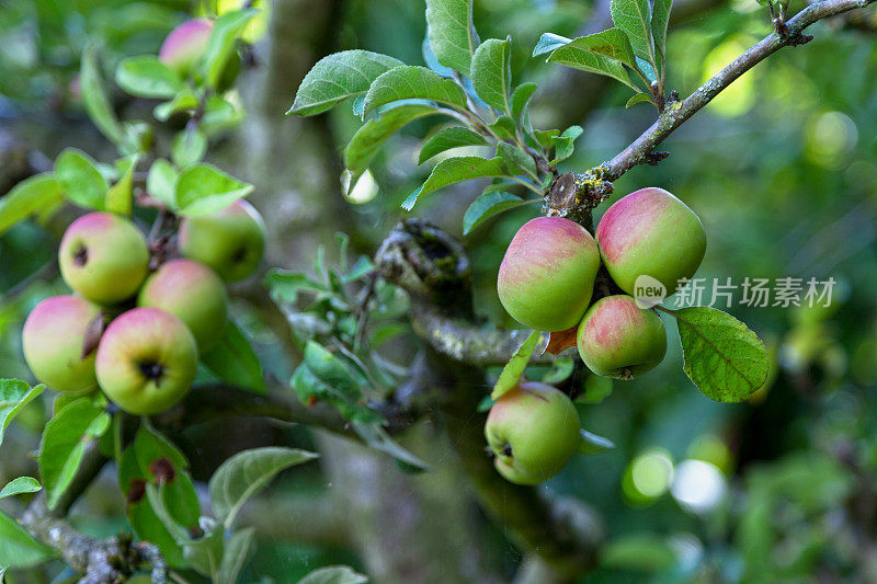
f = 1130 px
(1) Can I get the width of the small unripe apple seen at column 548, row 274? (Unit: cm) Round it.
Solution: ~6 centimetres.
(2) Compute the real length of the cluster of apple seen at column 601, row 325. (Unit: cm) Round it.
Solution: ~16 centimetres.
(3) Jaw opening for the apple seen at column 650, row 239? (Unit: cm) Round it.
Solution: ~5 centimetres.
